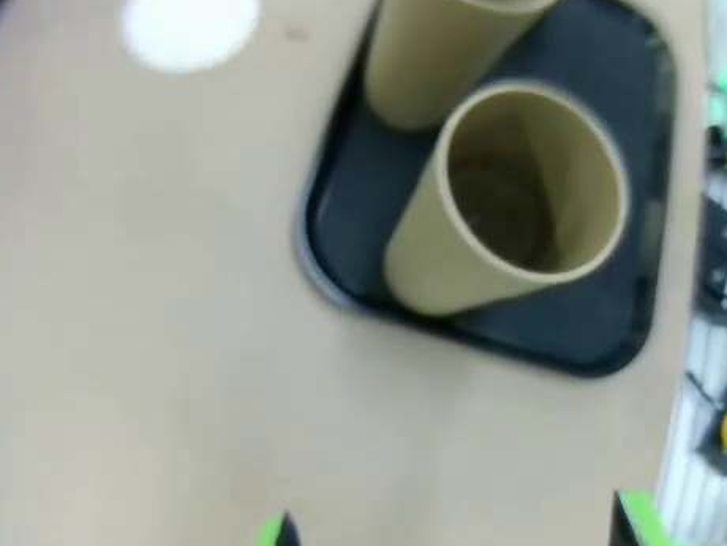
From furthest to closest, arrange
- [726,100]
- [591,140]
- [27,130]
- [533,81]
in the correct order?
[726,100], [533,81], [27,130], [591,140]

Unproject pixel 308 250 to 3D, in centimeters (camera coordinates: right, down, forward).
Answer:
(-3.4, -1.4, 35.5)

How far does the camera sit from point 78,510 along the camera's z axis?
308 millimetres

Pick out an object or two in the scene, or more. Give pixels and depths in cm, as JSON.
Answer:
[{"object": "coaster", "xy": [192, 13], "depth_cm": 38.7}, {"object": "cup", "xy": [520, 203], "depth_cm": 32.9}, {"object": "tray", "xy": [615, 322], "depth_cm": 39.2}]

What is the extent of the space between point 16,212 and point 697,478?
684mm

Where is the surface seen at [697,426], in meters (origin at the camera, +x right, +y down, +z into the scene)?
(0.367, 0.167, 0.545)

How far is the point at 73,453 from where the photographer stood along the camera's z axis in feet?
1.035

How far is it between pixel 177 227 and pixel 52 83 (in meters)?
0.153

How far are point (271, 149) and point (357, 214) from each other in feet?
0.240

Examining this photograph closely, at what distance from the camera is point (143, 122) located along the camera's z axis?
366 millimetres

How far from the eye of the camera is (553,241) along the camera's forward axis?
0.986ft

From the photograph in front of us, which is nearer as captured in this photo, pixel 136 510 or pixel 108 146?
pixel 136 510

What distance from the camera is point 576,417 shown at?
1.223 feet

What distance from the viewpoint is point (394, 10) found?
284mm

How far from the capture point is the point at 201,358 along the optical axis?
0.342m

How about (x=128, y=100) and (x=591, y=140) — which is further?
(x=128, y=100)

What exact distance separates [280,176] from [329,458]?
0.182 meters

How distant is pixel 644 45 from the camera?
1.487 feet
